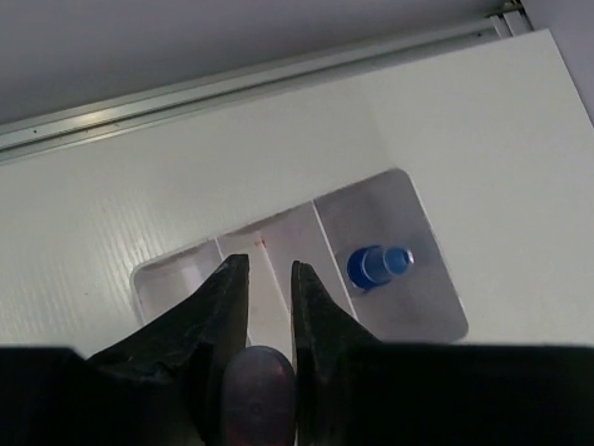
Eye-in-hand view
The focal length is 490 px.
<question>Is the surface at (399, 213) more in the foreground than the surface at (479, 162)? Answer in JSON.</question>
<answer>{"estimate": true}</answer>
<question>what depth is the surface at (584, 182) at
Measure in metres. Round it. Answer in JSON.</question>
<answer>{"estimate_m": 0.47}</answer>
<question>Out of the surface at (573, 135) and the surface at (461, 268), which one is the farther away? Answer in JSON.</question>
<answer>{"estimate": "surface at (573, 135)"}</answer>
